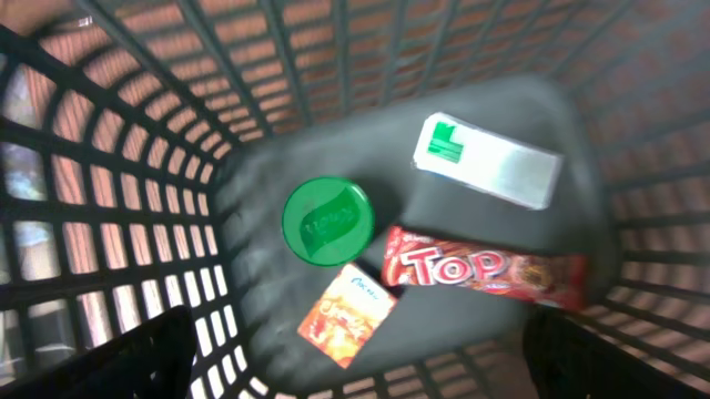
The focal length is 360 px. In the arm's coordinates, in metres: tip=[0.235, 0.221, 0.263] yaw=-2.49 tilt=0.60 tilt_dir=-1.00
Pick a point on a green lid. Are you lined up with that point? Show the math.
Green lid: pixel (328, 215)
Spot straight below the gripper: (340, 275)
Gap right in the image ≈ -0.010 m
Gap up in the image ≈ 0.044 m
Image right, in the arm's axes = (cos(yaw), sin(yaw)) = (cos(-2.49), sin(-2.49)) = (-0.795, -0.606)
Image up, in the arm's axes = (-sin(yaw), cos(yaw)) = (0.606, -0.795)
Move = gap right × image right + gap up × image up = -0.010 × (-0.795, -0.606) + 0.044 × (0.606, -0.795) = (0.035, -0.029) m
Goal = tip + move = (0.235, 0.221) + (0.035, -0.029) = (0.270, 0.192) m
Distance to move = √(0.035² + (-0.029)²) = 0.045 m
Lined up (within 0.02 m)? 0.045 ≥ 0.02, so no
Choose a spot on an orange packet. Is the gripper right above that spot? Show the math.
Orange packet: pixel (353, 306)
Spot straight below the gripper: (340, 275)
Gap right in the image ≈ 0.011 m
Gap up in the image ≈ -0.026 m
Image right, in the arm's axes = (cos(yaw), sin(yaw)) = (cos(-2.49), sin(-2.49)) = (-0.795, -0.606)
Image up, in the arm's axes = (-sin(yaw), cos(yaw)) = (0.606, -0.795)
Move = gap right × image right + gap up × image up = 0.011 × (-0.795, -0.606) + (-0.026) × (0.606, -0.795) = (-0.025, 0.014) m
Goal = tip + move = (0.235, 0.221) + (-0.025, 0.014) = (0.210, 0.235) m
Distance to move = √((-0.025)² + 0.014²) = 0.029 m
Lined up (within 0.02 m)? 0.029 ≥ 0.02, so no
